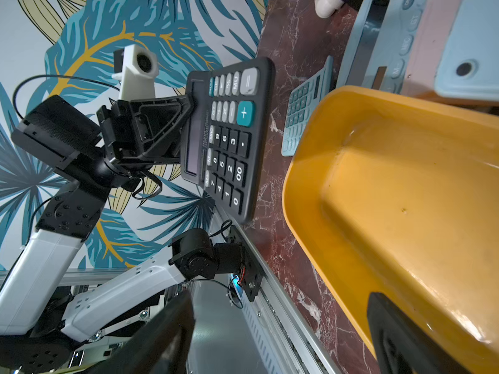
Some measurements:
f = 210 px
- Would the right arm have the shorter reach to the shallow yellow-orange plastic storage box at x=434, y=196, if arms stood at the photo's left and right edges?
- Yes
- Scanning sideways across the image, starting from which edge, right or left, would the shallow yellow-orange plastic storage box at x=434, y=196 turn up later?
- Left
